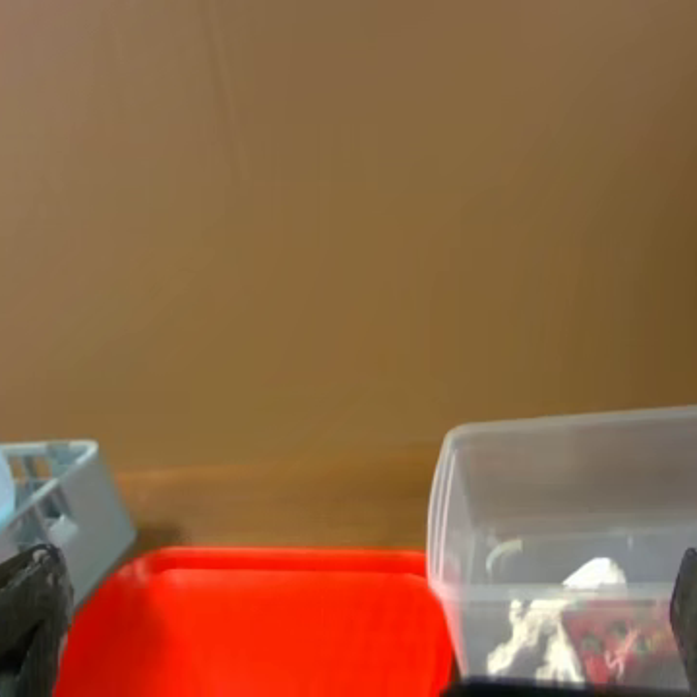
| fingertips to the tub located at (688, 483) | 439 millimetres. |
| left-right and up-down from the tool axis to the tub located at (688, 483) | Right by 231 millimetres, down by 211 millimetres. |
